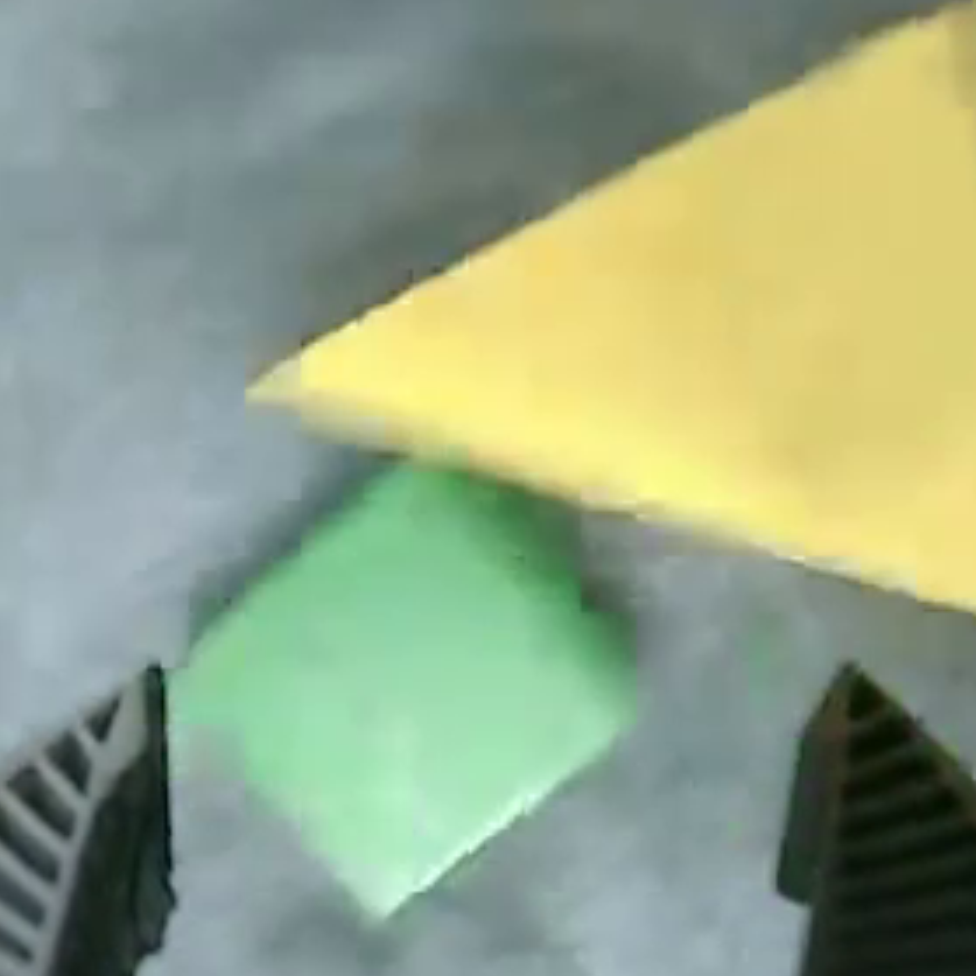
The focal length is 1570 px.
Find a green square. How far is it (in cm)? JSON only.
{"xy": [414, 676], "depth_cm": 15.3}
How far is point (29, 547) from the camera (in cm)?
16.6
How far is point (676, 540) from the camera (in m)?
0.155
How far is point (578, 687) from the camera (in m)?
0.151
